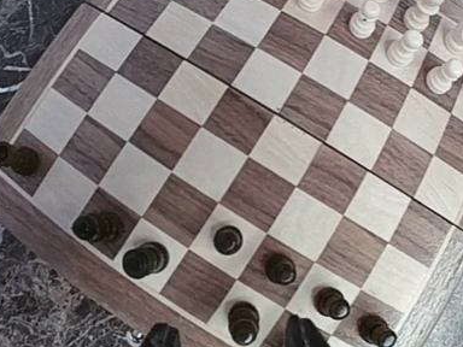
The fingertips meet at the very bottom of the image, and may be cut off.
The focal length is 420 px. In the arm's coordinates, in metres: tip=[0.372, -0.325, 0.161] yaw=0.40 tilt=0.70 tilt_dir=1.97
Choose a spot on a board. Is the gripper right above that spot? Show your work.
Board: at (257, 129)
Going straight down, the gripper lands at: (233, 285)
Error right in the picture ≈ 0.015 m
Error up in the picture ≈ 0.084 m
Picture right, in the arm's axes = (cos(yaw), sin(yaw)) = (cos(0.40), sin(0.40)) = (0.921, 0.389)
Picture up, in the arm's axes = (-sin(yaw), cos(yaw)) = (-0.389, 0.921)
Move = error right * picture right + error up * picture up = 0.015 * (0.921, 0.389) + 0.084 * (-0.389, 0.921) = (-0.019, 0.083) m
Target = tip + move = (0.372, -0.325) + (-0.019, 0.083) = (0.353, -0.242) m
Length of the move = sqrt((-0.019)^2 + 0.083^2) = 0.085 m
Lined up (within 0.02 m)? 0.085 >= 0.02, so no
